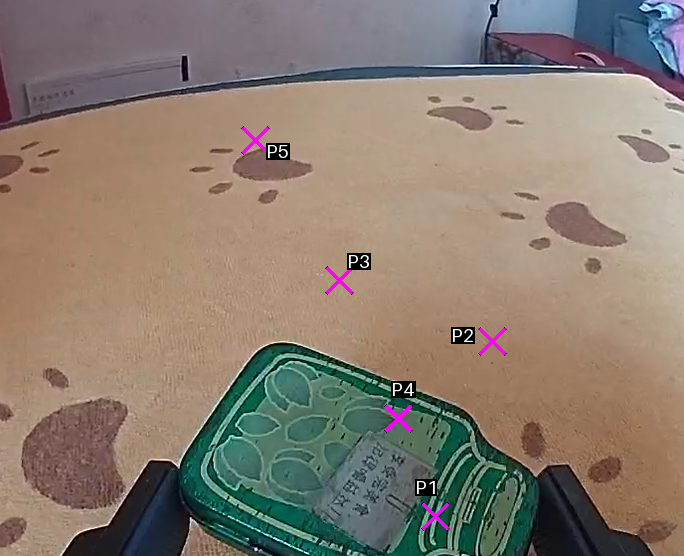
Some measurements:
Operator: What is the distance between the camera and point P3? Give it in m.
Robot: The camera is 0.247 metres from point P3.
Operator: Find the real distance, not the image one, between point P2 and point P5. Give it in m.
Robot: Roughly 0.198 metres.
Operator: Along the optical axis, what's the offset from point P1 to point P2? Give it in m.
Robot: Estimated 0.120 metres.
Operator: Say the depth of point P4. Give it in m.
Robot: 0.116 metres.
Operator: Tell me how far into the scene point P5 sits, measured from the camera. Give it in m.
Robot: Close to 0.352 metres.
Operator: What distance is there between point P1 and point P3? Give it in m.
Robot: Somewhere around 0.152 metres.
